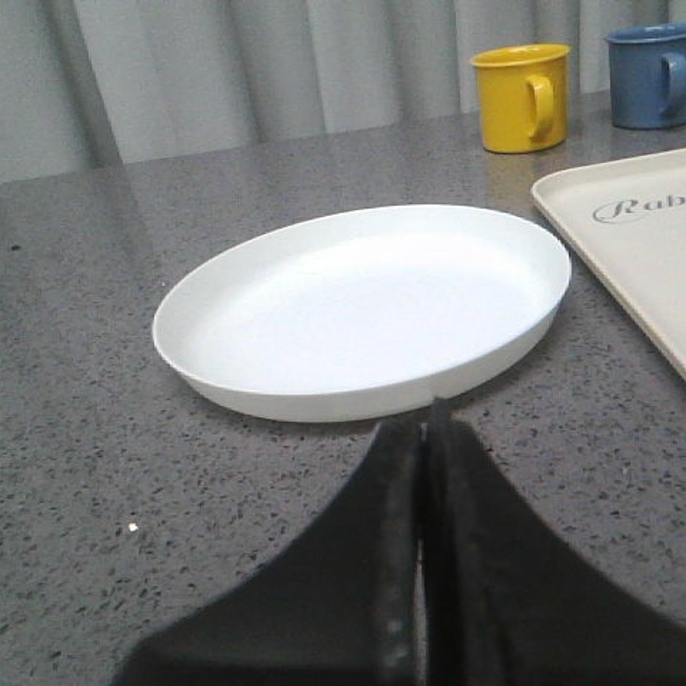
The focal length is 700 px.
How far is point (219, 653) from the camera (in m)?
0.054
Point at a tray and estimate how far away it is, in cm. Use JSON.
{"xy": [379, 310], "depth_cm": 32.8}
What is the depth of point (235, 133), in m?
0.669
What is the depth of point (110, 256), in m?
0.444
